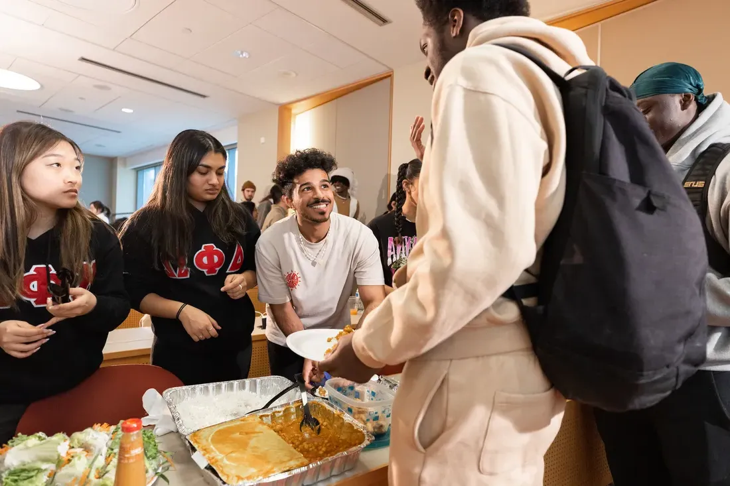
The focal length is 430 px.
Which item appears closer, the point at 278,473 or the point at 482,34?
the point at 482,34

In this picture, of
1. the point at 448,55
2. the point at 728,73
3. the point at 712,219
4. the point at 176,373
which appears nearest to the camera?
the point at 448,55

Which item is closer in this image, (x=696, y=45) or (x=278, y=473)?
(x=278, y=473)

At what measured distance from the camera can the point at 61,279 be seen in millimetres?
1263

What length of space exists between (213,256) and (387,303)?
117 cm

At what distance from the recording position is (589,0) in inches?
132

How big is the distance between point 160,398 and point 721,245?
1.66m

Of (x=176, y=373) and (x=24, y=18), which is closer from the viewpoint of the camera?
(x=176, y=373)

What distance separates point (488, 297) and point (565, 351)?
0.15 metres

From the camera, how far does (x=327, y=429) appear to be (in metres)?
1.09

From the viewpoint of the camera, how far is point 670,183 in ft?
2.09

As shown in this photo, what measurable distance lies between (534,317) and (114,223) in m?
4.79

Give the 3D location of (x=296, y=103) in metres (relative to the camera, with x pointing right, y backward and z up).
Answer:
(-1.03, -6.37, 2.09)

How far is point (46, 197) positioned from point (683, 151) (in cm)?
198

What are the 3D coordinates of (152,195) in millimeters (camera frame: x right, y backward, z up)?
(-894, -1789, 201)

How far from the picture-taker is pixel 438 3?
83 cm

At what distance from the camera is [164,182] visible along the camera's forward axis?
1716mm

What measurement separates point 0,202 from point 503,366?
1.44 meters

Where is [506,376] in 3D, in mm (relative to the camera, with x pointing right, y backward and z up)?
(232, -696, -218)

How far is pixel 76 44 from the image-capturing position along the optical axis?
4.50 m

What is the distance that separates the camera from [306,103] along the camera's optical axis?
20.4 ft

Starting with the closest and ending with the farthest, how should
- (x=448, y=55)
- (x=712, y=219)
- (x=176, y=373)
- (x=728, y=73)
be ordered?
1. (x=448, y=55)
2. (x=712, y=219)
3. (x=176, y=373)
4. (x=728, y=73)

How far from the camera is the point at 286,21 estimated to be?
3.87m
